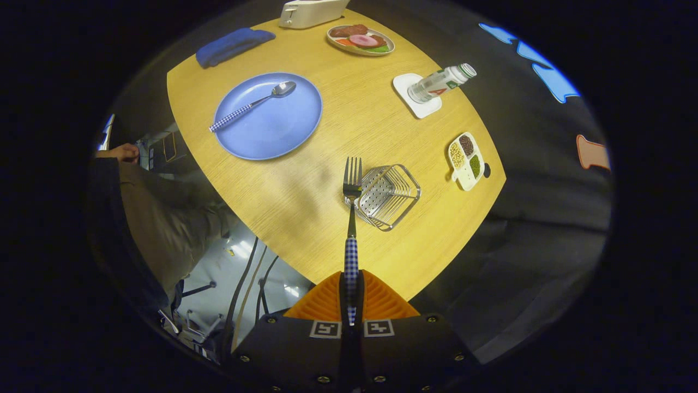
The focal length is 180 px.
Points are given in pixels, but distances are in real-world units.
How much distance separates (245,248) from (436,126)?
3.846 ft

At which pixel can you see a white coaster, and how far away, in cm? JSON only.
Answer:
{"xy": [425, 110], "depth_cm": 36.5}

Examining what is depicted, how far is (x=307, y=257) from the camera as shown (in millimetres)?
331

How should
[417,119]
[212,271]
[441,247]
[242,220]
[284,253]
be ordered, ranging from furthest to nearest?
[212,271] > [441,247] > [417,119] > [284,253] > [242,220]

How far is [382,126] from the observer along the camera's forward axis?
1.137 feet

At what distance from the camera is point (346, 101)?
0.313m

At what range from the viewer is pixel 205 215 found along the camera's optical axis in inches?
16.38

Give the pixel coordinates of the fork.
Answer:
(351, 218)

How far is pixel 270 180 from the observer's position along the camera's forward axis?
0.961 feet

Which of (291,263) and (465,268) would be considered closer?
(291,263)

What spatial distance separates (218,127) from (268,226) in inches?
9.13

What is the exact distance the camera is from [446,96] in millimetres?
391

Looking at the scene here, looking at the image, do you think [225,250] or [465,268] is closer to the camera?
[465,268]

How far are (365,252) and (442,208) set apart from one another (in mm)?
241

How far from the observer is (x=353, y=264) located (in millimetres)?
136

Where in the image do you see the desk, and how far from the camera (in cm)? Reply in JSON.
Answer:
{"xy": [306, 202], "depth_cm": 32.0}

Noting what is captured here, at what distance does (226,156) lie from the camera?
0.847 ft

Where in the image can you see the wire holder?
(387, 196)

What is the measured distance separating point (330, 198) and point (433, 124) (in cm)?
33.7

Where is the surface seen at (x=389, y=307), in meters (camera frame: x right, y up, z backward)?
(0.020, -0.068, -0.085)

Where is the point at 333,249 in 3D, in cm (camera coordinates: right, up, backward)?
(-4.2, -10.6, -34.8)
